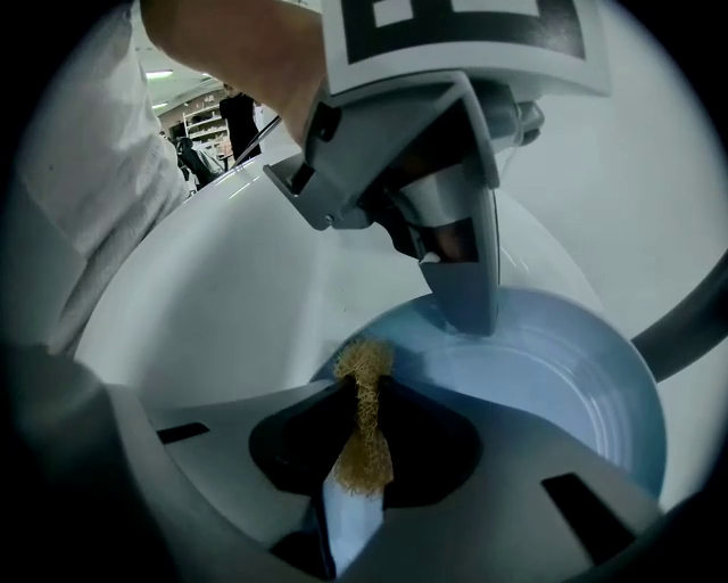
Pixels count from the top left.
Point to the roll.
I don't see any roll in this image.
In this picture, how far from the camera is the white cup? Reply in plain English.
I can't spot any white cup.
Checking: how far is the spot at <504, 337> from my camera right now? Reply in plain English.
Depth: 98 mm.
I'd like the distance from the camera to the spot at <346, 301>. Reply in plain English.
I'd say 197 mm.
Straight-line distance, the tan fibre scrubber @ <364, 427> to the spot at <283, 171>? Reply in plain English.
Roughly 173 mm.
